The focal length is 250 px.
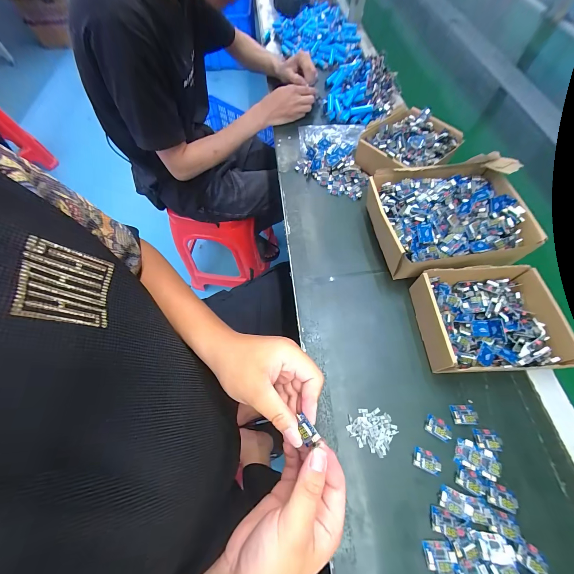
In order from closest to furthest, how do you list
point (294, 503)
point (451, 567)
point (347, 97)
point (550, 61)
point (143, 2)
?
point (294, 503) → point (451, 567) → point (143, 2) → point (347, 97) → point (550, 61)

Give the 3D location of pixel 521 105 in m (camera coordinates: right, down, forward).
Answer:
(1.248, -0.965, 1.342)

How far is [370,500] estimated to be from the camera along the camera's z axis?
11.53 inches

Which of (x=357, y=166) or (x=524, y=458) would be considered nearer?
(x=524, y=458)

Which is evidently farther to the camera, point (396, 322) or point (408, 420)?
point (396, 322)

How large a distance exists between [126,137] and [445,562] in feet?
2.971

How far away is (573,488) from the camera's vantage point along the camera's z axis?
0.968 feet

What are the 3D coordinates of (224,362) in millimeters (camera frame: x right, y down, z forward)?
(-65, 78, 259)

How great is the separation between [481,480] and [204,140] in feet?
2.578

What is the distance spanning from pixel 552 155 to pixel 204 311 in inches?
92.90

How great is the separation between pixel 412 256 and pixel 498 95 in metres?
1.481

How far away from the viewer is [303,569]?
207mm

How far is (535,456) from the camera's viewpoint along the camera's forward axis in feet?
1.028

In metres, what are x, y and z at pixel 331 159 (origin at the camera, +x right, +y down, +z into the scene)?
(0.094, -0.268, 0.531)

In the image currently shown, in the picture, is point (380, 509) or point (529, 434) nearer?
point (380, 509)

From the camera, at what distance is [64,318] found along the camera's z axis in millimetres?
192

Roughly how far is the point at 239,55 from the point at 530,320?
3.406ft

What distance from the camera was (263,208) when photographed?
2.803ft

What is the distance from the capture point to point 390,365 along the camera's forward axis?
0.361 m

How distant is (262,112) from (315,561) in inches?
29.53

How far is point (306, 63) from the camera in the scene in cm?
60.3

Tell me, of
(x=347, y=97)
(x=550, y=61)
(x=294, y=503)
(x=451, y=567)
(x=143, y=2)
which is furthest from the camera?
(x=550, y=61)

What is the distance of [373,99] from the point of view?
600 mm
